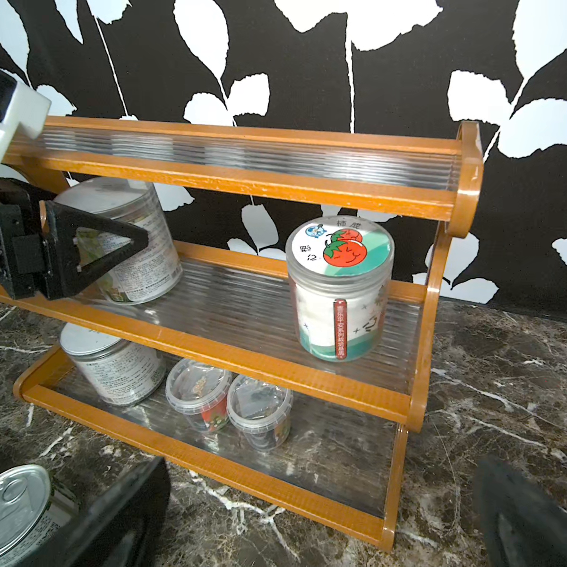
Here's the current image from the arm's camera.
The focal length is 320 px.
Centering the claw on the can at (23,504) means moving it 27.0 centimeters left and 20.4 centimeters down.
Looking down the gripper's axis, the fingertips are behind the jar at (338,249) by 16.5 centimeters.
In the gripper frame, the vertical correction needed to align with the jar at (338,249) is 0.8 centimeters up.
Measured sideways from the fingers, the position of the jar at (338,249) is 1.4 centimeters right.
